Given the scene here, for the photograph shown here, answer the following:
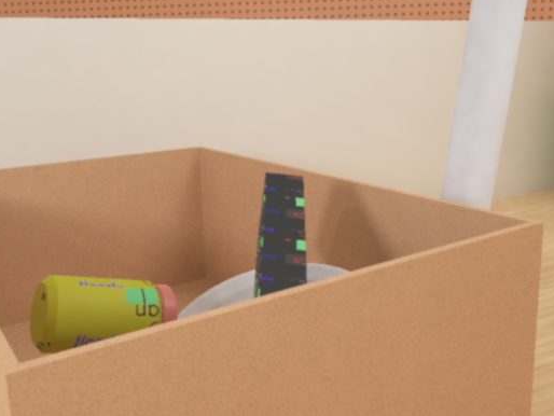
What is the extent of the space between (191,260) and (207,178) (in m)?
0.14

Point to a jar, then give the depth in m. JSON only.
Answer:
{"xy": [95, 310], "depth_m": 0.499}

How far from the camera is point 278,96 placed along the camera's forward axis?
117.5 centimetres

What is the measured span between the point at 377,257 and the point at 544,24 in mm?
1098

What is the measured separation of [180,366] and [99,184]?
0.61 meters

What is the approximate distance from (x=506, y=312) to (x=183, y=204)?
1.946 ft

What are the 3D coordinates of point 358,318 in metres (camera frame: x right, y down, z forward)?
(0.051, 0.070, 0.388)

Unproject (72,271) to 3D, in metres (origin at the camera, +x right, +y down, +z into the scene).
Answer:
(-0.295, 0.091, 0.887)

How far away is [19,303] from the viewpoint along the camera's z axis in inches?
33.60

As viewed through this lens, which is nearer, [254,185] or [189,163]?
[254,185]

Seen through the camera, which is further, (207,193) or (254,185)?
(207,193)

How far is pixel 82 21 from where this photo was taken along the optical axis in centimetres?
98.7

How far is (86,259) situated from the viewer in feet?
2.94

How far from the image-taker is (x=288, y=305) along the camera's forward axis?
0.35m

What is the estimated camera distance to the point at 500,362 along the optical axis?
1.597 ft

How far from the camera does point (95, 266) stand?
0.90 m

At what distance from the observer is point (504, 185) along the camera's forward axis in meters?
1.51
